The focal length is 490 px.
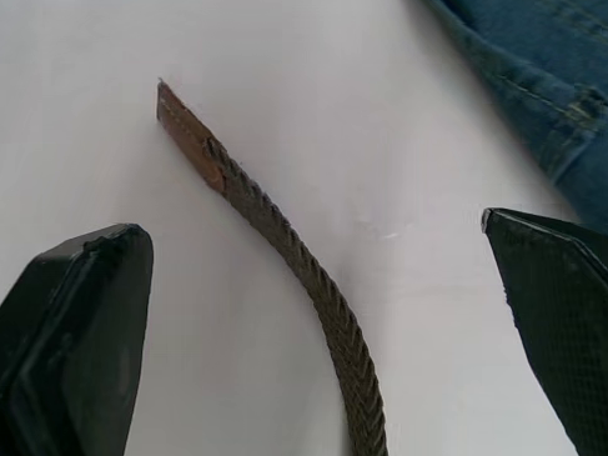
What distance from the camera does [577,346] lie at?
0.074 metres

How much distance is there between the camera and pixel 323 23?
193 mm

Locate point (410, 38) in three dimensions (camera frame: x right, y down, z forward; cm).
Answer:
(4.3, -7.8, 19.9)

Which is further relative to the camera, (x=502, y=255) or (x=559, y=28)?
(x=559, y=28)

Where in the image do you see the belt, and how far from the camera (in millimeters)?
[301,260], 155 millimeters

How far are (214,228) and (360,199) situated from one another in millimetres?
53

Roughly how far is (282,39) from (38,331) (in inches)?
6.23

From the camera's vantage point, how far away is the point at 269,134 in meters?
0.177

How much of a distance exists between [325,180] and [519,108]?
82mm

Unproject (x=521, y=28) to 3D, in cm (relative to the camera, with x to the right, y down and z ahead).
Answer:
(8.6, -7.9, 19.2)

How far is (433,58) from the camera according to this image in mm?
198

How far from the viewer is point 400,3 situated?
7.92 inches

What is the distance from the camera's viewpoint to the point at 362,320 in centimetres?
16.6

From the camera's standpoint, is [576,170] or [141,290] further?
[576,170]

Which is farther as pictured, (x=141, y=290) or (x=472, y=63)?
(x=472, y=63)

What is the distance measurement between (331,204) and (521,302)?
93 mm

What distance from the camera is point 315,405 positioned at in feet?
0.516

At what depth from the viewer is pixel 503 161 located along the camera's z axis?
7.63 inches
